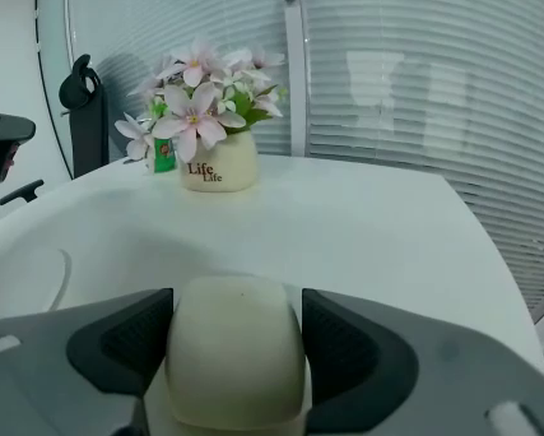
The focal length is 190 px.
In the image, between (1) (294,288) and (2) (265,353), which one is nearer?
(2) (265,353)

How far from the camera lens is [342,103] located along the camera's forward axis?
0.345 m

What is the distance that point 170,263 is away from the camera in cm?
14.9

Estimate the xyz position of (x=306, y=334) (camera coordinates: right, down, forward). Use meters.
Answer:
(0.017, 0.055, 0.086)

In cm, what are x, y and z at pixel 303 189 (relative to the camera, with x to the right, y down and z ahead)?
(4.3, -3.8, 26.0)

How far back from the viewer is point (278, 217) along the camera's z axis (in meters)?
0.206

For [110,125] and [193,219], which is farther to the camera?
[110,125]

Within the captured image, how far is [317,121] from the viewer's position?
14.99 inches

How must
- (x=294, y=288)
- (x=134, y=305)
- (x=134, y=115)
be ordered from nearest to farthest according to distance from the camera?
(x=134, y=305) → (x=294, y=288) → (x=134, y=115)

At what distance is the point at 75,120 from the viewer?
0.507 m

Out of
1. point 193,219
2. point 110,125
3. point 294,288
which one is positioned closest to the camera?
point 294,288

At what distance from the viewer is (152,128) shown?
16.7 centimetres

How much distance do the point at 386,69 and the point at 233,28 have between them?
334 mm

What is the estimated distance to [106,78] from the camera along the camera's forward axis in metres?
0.483

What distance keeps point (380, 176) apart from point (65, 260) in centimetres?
43.5

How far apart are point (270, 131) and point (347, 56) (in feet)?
0.744

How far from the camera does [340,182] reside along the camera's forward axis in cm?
27.3

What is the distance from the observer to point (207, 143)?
16.0 centimetres

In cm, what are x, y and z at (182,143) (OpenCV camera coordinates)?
(-8.2, -6.9, 15.7)

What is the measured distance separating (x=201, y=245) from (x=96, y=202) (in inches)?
9.48

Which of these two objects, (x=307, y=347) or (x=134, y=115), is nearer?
(x=307, y=347)

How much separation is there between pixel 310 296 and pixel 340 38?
427 millimetres

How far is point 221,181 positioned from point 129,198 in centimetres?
15.5
